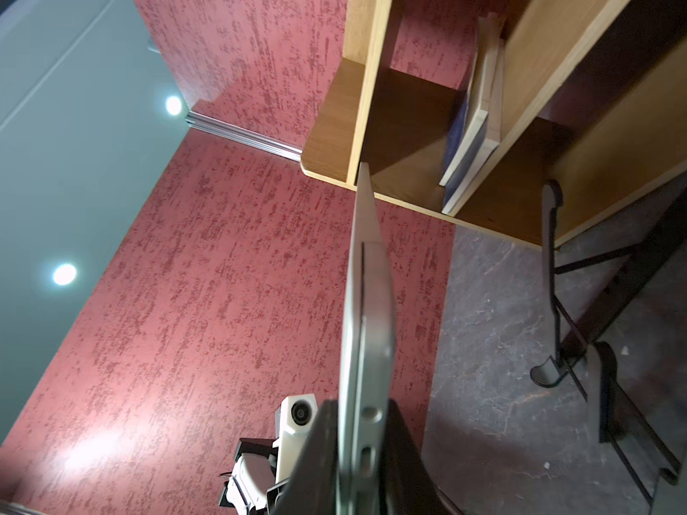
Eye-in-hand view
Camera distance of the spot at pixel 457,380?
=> 60.8 cm
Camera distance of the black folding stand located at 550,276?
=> 30.4 cm
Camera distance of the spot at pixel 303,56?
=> 68.2 cm
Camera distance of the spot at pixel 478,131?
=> 33.2 cm
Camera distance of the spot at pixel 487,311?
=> 56.3 cm
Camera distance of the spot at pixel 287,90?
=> 78.4 cm
